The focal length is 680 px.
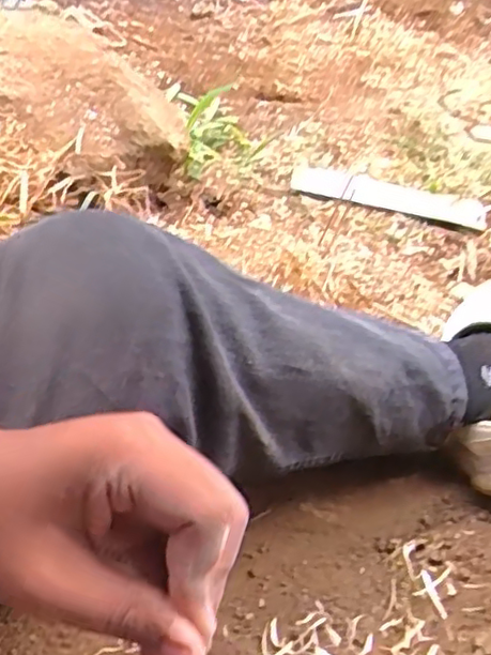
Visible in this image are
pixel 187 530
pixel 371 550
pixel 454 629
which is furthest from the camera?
pixel 371 550

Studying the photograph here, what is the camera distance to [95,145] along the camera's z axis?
2.730 feet

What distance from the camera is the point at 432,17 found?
238.7 cm

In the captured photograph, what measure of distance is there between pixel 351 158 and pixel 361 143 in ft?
0.24

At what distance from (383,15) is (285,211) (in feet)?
5.55

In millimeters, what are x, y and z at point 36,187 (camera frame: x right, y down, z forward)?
(-242, -162, 790)

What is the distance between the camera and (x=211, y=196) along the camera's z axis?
3.273 ft

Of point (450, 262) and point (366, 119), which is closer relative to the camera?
point (450, 262)

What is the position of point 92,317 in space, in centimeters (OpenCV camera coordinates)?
(-9.4, -0.6, 41.6)

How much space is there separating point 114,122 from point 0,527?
2.315 feet

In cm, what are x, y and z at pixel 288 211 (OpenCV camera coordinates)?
(6.7, -18.3, 108.0)

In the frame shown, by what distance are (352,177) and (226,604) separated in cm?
95.5

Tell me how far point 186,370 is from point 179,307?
0.140 ft

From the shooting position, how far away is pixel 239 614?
20.78 inches

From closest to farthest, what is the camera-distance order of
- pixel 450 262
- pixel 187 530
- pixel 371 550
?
pixel 187 530, pixel 371 550, pixel 450 262

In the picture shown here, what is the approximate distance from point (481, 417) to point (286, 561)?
0.23 meters

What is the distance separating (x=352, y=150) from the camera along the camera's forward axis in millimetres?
1390

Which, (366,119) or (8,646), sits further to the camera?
(366,119)

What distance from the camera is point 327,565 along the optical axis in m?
0.58

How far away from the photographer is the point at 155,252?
0.45 metres

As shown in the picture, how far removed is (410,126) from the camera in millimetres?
1609

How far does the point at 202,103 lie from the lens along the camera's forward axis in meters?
1.37

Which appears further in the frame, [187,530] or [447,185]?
[447,185]
